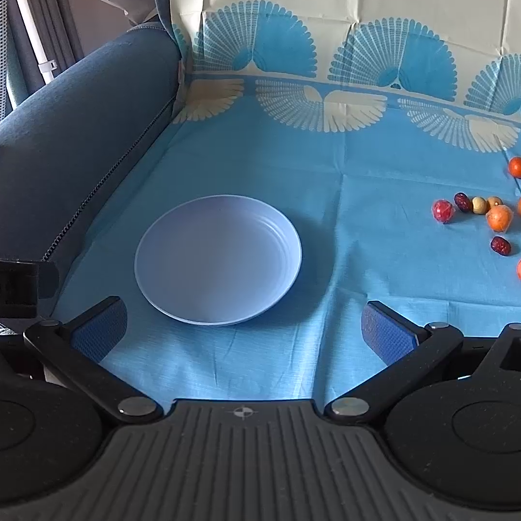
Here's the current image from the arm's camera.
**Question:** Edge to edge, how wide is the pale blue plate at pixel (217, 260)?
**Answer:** Roughly 193 mm

